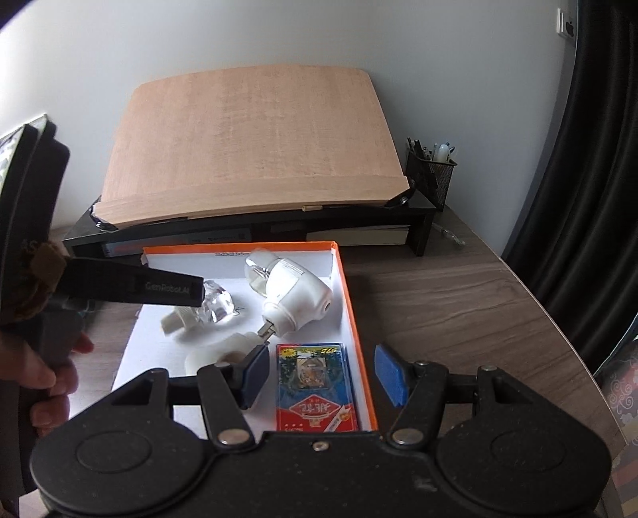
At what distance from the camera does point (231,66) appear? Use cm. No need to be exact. 37 centimetres
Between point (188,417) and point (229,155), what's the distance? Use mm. 288 millimetres
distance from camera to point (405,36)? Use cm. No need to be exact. 37 centimetres
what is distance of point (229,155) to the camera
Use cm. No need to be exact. 33 centimetres
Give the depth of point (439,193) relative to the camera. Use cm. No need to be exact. 50 centimetres
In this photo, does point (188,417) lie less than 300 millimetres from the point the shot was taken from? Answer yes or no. Yes
